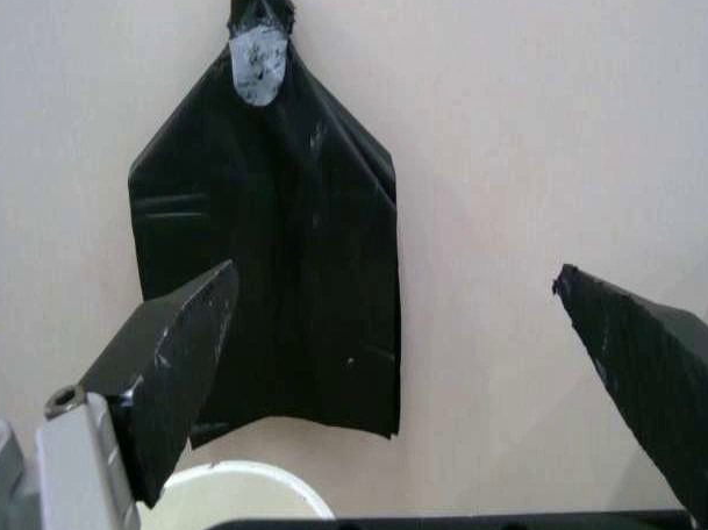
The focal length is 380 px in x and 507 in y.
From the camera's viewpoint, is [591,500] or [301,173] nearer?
[301,173]

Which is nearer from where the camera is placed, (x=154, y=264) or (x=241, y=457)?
(x=154, y=264)

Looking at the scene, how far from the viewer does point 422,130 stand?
1.510 ft

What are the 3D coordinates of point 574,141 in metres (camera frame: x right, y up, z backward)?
(0.271, 0.114, -0.457)

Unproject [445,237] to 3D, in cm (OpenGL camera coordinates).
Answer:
(11.9, 2.7, -48.7)

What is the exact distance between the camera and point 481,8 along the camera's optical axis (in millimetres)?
430

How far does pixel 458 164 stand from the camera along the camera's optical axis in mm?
468

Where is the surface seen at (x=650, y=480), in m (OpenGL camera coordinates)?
(0.445, -0.243, -0.557)

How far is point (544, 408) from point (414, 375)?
192 millimetres

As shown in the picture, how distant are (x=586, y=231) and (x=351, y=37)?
13.66 inches

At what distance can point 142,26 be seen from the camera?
0.44m

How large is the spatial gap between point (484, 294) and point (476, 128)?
0.16 metres

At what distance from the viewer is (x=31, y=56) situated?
0.45 m

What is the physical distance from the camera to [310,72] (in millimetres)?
451

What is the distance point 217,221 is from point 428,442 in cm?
37.2

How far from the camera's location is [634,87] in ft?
1.45

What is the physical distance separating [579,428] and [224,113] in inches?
22.59

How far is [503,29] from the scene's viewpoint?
0.43m

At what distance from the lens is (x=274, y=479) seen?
0.36 meters

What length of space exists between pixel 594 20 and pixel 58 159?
26.10 inches
